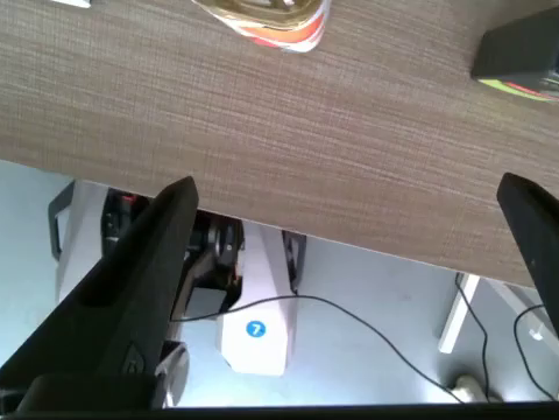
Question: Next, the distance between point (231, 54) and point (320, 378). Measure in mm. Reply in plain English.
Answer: About 1192 mm, straight-line.

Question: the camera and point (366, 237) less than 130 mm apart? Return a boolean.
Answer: false

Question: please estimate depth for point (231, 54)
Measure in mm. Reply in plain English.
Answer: I'd say 270 mm.

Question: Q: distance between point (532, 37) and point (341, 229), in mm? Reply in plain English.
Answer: They're about 178 mm apart.

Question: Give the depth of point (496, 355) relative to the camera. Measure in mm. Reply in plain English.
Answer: Point (496, 355) sits about 1160 mm away.

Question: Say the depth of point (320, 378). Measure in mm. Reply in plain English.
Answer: Estimated at 1244 mm.

